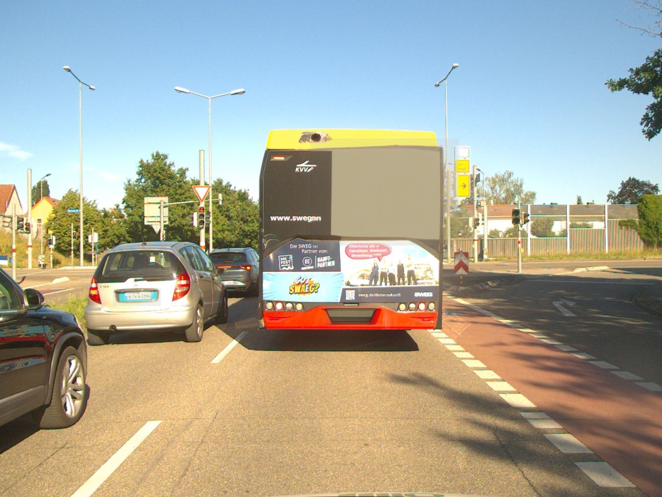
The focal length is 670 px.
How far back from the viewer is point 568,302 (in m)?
17.8

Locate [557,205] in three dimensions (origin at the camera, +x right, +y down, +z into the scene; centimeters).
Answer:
(2220, -403, 6467)

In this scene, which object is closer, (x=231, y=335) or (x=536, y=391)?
(x=536, y=391)

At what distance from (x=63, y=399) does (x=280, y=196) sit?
13.8ft

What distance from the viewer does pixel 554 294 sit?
2068cm

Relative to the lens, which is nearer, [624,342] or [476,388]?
[476,388]

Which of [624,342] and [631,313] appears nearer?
[624,342]

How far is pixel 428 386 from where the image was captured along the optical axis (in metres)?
7.33

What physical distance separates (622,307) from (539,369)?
994cm

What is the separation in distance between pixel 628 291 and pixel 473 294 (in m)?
5.35

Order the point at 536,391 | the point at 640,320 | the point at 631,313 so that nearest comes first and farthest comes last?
the point at 536,391 < the point at 640,320 < the point at 631,313

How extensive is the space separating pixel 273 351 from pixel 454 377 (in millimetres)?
3034

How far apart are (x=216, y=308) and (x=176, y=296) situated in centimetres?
173

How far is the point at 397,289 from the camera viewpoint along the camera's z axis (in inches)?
356

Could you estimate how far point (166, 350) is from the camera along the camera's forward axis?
33.2 ft

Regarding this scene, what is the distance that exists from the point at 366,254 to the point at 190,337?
326 centimetres

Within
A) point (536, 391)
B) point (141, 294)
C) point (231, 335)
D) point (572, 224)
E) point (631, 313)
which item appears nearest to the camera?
point (536, 391)

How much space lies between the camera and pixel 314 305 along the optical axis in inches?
357

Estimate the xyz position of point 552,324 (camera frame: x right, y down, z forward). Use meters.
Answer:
(4.42, 1.44, 13.20)

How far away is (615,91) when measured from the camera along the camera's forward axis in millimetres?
14371

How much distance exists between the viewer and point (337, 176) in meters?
9.08

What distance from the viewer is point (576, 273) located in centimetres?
3088

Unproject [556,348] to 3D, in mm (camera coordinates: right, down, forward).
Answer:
(3404, 1442, 9985)
